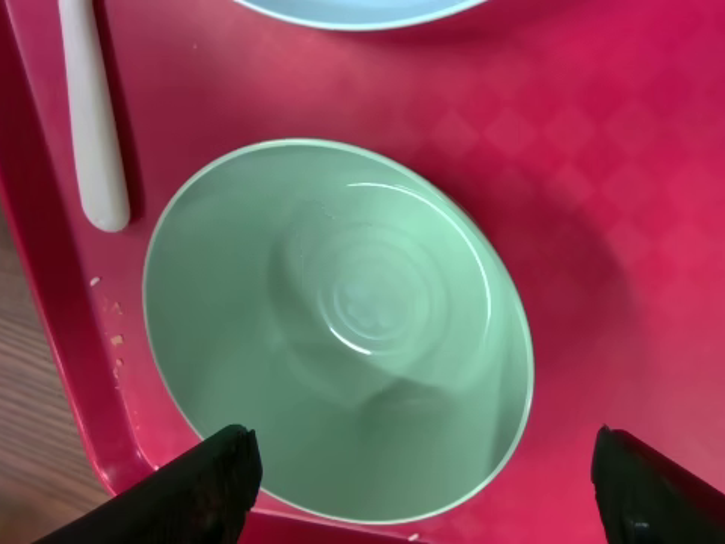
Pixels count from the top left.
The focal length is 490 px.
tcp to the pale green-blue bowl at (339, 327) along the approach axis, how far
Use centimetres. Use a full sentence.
In the gripper's forward direction, the gap from the tips to the pale green-blue bowl at (339, 327) measures 9.2 cm.
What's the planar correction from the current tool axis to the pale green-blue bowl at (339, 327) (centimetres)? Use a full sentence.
The sideways and vertical offset from the gripper's axis to the pale green-blue bowl at (339, 327) is 3.4 cm left and 2.8 cm down.
